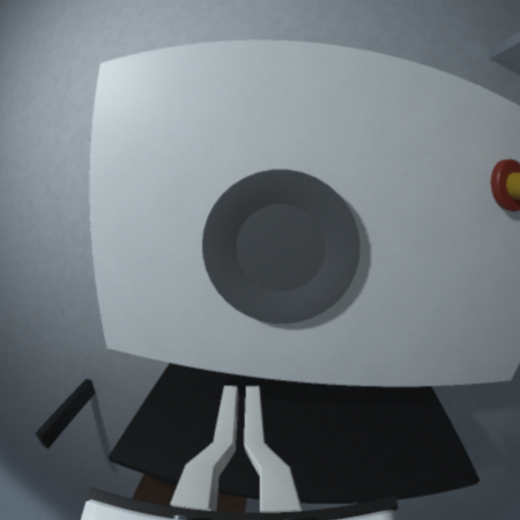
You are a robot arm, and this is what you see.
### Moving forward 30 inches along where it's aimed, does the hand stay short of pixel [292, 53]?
No

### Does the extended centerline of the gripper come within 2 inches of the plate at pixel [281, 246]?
No

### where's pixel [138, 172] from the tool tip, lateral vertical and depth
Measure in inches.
left: 7.3, up: 1.9 and forward: 13.7

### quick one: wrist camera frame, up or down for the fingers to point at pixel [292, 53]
up

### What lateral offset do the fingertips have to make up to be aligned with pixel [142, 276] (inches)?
left: 7.6

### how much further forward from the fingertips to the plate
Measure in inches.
11.5

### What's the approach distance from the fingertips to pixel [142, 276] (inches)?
12.2

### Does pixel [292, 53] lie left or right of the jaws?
right

